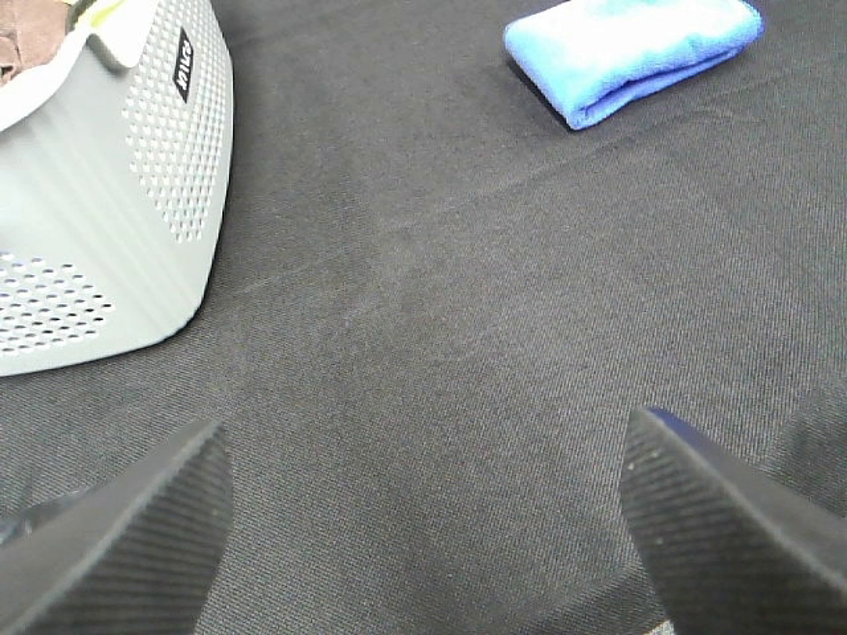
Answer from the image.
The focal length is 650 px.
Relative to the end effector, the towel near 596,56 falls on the right.
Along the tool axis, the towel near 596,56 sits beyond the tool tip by 410 millimeters.
